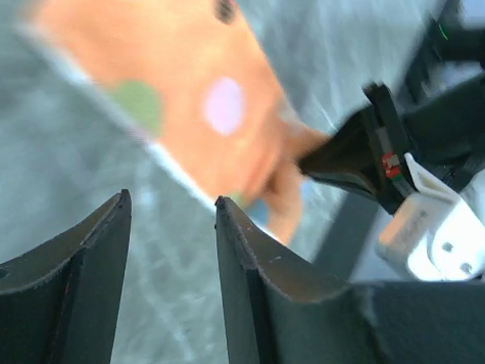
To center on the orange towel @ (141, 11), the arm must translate left.
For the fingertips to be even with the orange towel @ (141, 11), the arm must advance 15cm.
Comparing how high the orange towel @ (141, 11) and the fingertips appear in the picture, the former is higher.
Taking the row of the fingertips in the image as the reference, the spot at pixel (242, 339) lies below it.
